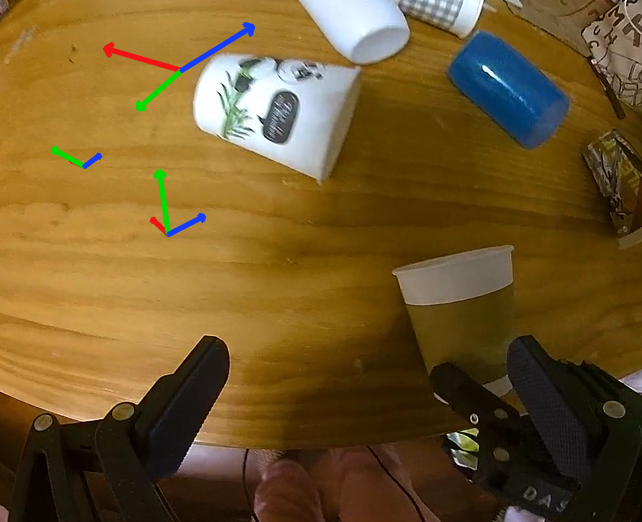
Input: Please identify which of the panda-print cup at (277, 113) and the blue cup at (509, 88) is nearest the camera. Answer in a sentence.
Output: Of the two, the panda-print cup at (277, 113) and the blue cup at (509, 88), the one nearest the camera is the panda-print cup.
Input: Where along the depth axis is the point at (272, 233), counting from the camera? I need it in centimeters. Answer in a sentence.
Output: The point at (272, 233) lies at roughly 20.3 cm from the camera.
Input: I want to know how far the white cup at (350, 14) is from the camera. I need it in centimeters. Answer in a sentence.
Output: From the viewpoint of this photo, the white cup at (350, 14) is 19.0 cm away.
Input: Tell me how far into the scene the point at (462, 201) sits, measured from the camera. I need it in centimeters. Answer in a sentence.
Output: The distance between the camera and the point at (462, 201) comes out to 23.0 cm.
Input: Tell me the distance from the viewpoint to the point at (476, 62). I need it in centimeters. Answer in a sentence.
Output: The point at (476, 62) appears at a camera distance of 20.5 cm.
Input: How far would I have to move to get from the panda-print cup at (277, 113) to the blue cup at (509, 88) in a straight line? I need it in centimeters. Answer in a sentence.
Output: The segment joining the panda-print cup at (277, 113) and the blue cup at (509, 88) has a length of 18.5 cm.
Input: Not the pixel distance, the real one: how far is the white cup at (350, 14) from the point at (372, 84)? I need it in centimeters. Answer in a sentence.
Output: A straight line from the white cup at (350, 14) to the point at (372, 84) would be 6.0 cm long.
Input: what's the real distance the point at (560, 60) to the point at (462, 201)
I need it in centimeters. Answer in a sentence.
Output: distance from the point at (560, 60) to the point at (462, 201) is roughly 31.5 cm
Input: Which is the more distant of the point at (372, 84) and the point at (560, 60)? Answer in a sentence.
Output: As for the point at (372, 84) and the point at (560, 60), the farther away is the point at (560, 60).
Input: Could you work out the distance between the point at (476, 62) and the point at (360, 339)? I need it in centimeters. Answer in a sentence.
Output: A straight line from the point at (476, 62) to the point at (360, 339) would be 22.2 cm long.
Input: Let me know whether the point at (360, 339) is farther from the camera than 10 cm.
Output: Yes.
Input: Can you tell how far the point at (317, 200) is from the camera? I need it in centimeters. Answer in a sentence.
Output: The point at (317, 200) has a depth from the camera of 21.1 cm.
